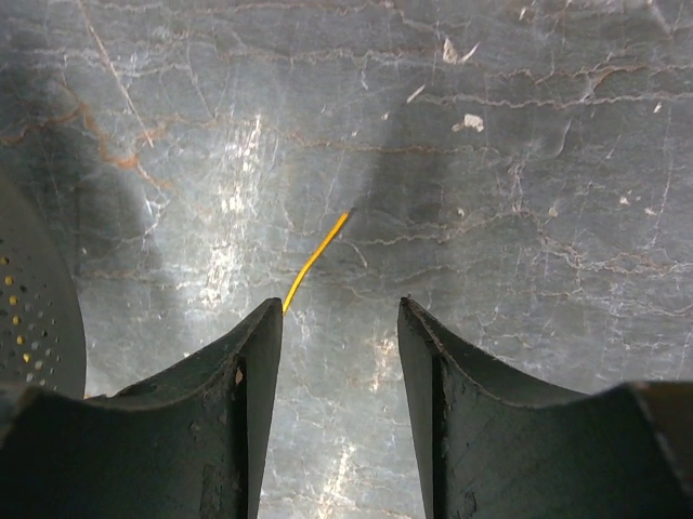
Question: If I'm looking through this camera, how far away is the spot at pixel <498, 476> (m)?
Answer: 0.060m

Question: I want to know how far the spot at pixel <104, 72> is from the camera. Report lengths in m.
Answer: 0.158m

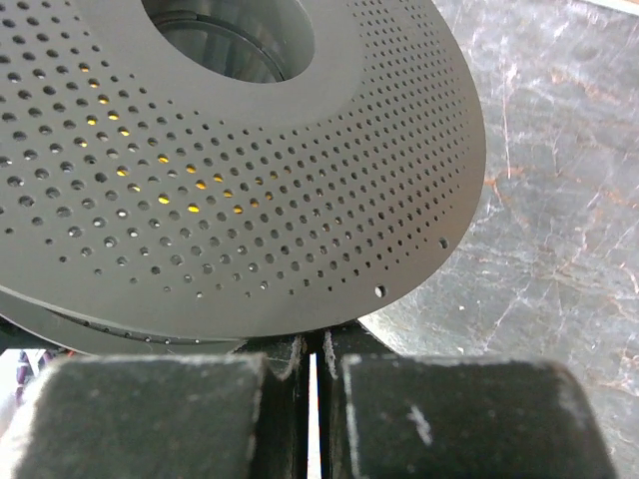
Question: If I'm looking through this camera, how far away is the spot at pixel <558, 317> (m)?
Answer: 0.226m

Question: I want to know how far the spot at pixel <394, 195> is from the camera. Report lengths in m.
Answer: 0.122m

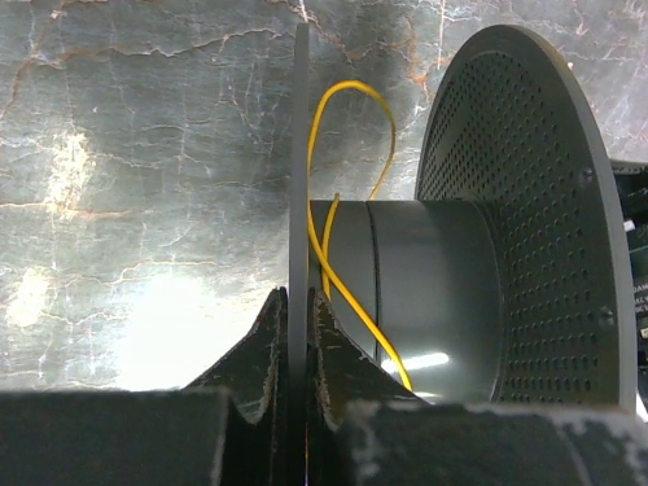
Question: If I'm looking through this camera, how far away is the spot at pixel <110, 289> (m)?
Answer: 0.252m

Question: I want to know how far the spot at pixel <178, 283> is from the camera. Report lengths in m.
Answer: 0.275m

